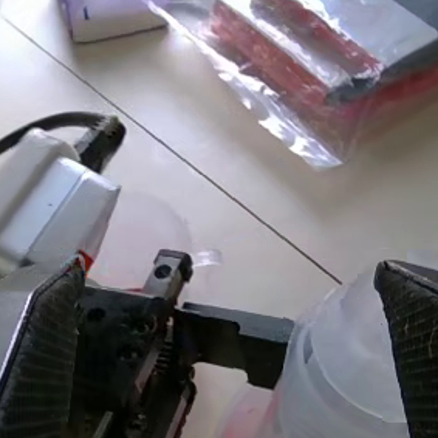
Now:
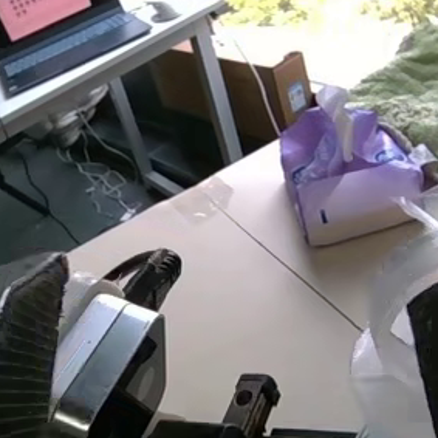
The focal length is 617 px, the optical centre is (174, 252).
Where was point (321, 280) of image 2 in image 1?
[84, 71]
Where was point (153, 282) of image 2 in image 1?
moved
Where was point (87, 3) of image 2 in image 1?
out of view
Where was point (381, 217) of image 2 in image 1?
[136, 20]
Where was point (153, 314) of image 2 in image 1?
moved
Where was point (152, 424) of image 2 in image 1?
moved
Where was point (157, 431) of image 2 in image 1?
moved
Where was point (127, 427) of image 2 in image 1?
moved
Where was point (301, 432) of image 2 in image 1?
moved
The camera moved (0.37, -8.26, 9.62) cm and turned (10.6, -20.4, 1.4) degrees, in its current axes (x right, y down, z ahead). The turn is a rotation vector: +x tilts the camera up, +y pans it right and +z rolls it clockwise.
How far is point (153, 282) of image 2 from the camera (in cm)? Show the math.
In image 1: it moved, so can't triangulate
Estimated depth ≈ 18.7 cm
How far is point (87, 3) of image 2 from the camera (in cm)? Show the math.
In image 1: out of view, so can't triangulate
Estimated depth ≈ 146.6 cm
